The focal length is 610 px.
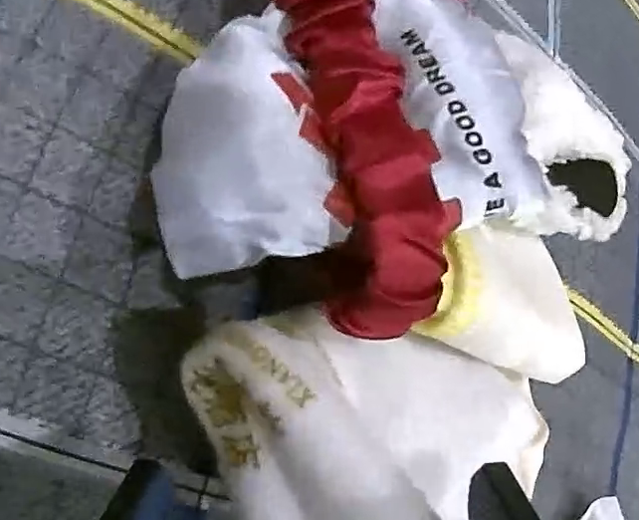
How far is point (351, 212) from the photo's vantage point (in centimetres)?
11.5

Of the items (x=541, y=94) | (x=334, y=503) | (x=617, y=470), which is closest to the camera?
(x=334, y=503)

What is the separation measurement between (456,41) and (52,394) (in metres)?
0.126

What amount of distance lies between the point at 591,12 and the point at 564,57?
0.182ft

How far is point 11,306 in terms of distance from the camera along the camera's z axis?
126 millimetres

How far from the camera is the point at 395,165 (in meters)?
0.116

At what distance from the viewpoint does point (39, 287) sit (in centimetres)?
13.1

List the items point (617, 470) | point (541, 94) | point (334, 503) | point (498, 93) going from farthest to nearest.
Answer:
point (617, 470)
point (541, 94)
point (498, 93)
point (334, 503)

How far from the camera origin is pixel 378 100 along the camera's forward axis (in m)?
0.126

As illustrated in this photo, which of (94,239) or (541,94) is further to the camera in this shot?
(541,94)

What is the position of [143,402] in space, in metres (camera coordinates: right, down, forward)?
(-0.043, 0.034, 0.141)

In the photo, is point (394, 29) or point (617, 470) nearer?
point (394, 29)

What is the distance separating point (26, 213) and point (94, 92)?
0.036 m

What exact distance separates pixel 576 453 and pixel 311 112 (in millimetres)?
205

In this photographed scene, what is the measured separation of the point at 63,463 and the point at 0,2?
4.57 inches

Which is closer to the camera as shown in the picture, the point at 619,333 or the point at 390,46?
the point at 390,46

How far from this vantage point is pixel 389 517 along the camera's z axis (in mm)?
109

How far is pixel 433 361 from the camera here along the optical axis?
5.31 inches

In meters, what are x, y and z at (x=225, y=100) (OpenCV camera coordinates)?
(-0.019, -0.033, 0.122)

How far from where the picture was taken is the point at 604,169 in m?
0.186

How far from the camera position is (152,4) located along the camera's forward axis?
15.7 cm

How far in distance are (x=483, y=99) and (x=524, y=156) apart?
0.62 inches

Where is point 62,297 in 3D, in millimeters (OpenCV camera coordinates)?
(-60, 8, 133)
